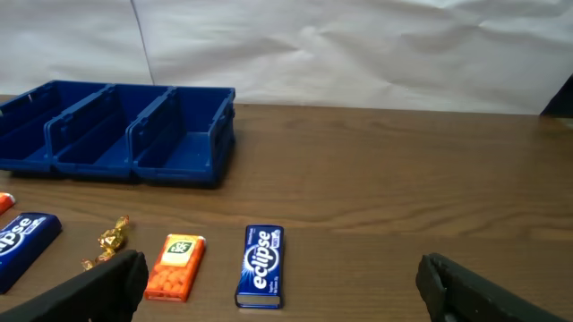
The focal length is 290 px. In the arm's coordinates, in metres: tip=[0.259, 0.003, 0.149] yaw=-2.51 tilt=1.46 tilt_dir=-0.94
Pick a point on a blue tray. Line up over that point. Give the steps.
Blue tray: pixel (92, 130)
Spot straight below the gripper: below the picture
Gap right in the picture: about -0.275 m
Gap up in the picture: about 0.295 m
Picture right, in the arm's axes = (cos(yaw), sin(yaw)) = (cos(-2.51), sin(-2.51)) = (-0.807, -0.590)
Picture up, in the arm's axes = (-sin(yaw), cos(yaw)) = (0.590, -0.807)
Move = gap right * picture right + gap up * picture up = -0.275 * (-0.807, -0.590) + 0.295 * (0.590, -0.807) = (0.396, -0.076) m
Goal = tip + move = (0.259, 0.003) + (0.396, -0.076) = (0.655, -0.073) m
Distance to move = sqrt(0.396^2 + (-0.076)^2) = 0.403 m
Already lined up (within 0.02 m)? 0.403 >= 0.02, so no
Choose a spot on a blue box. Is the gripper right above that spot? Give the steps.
Blue box: pixel (260, 289)
Spot straight below the gripper: below the picture
Gap right in the picture: about -0.019 m
Gap up in the picture: about 0.076 m
Picture right, in the arm's axes = (cos(yaw), sin(yaw)) = (cos(-2.51), sin(-2.51)) = (-0.807, -0.590)
Picture up, in the arm's axes = (-sin(yaw), cos(yaw)) = (0.590, -0.807)
Move = gap right * picture right + gap up * picture up = -0.019 * (-0.807, -0.590) + 0.076 * (0.590, -0.807) = (0.060, -0.050) m
Goal = tip + move = (0.259, 0.003) + (0.060, -0.050) = (0.319, -0.047) m
Distance to move = sqrt(0.060^2 + (-0.050)^2) = 0.078 m
Lined up (within 0.02 m)? 0.078 >= 0.02, so no
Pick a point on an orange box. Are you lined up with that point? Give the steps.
Orange box: pixel (175, 267)
Spot straight below the gripper: below the picture
Gap right in the picture: about -0.097 m
Gap up in the picture: about 0.097 m
Picture right, in the arm's axes = (cos(yaw), sin(yaw)) = (cos(-2.51), sin(-2.51)) = (-0.807, -0.590)
Picture up, in the arm's axes = (-sin(yaw), cos(yaw)) = (0.590, -0.807)
Move = gap right * picture right + gap up * picture up = -0.097 * (-0.807, -0.590) + 0.097 * (0.590, -0.807) = (0.136, -0.021) m
Goal = tip + move = (0.259, 0.003) + (0.136, -0.021) = (0.395, -0.018) m
Distance to move = sqrt(0.136^2 + (-0.021)^2) = 0.138 m
Lined up (within 0.02 m)? 0.138 >= 0.02, so no
